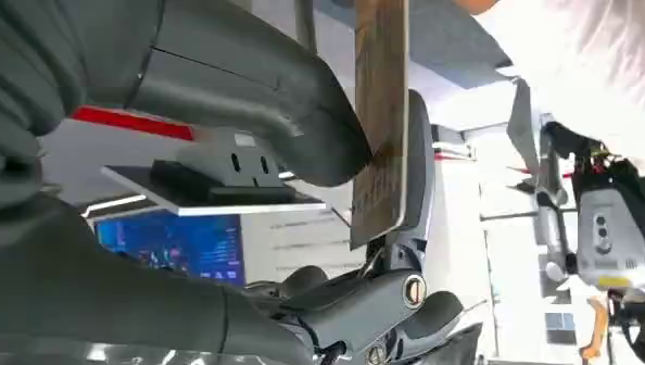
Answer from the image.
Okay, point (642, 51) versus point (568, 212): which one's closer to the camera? Point (642, 51).
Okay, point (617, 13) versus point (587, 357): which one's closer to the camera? Point (617, 13).
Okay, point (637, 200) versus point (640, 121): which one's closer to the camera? Point (640, 121).
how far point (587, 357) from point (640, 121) 134.7 cm.
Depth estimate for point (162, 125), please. 115.9 cm.
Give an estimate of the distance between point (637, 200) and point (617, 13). 115.2 cm.
